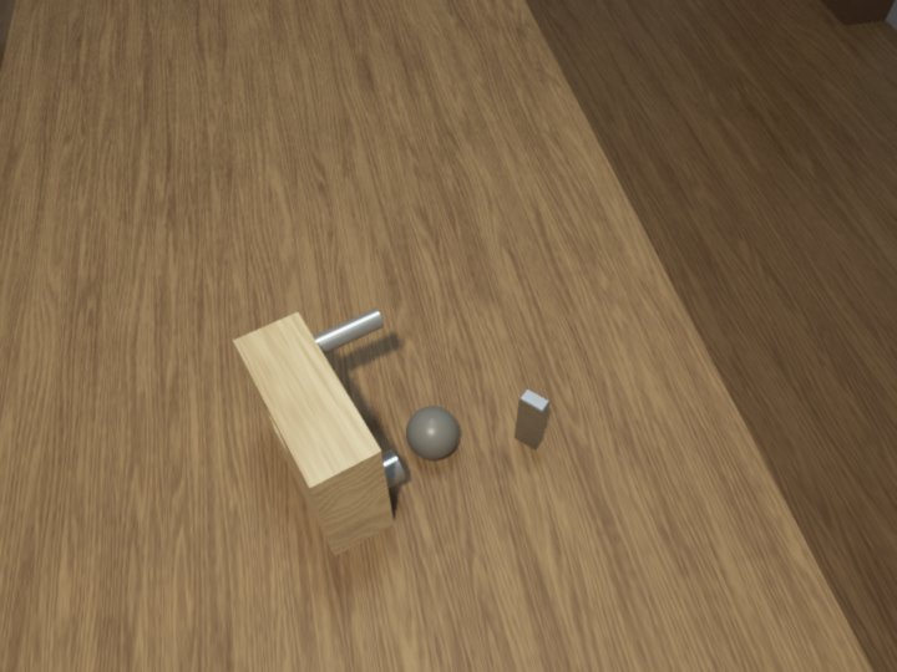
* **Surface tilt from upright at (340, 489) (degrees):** 0
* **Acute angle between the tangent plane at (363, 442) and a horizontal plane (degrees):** 0
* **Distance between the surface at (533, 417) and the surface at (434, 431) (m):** 0.072
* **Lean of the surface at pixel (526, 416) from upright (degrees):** 0
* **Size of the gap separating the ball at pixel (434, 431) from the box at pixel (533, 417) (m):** 0.043
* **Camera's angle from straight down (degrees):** 36
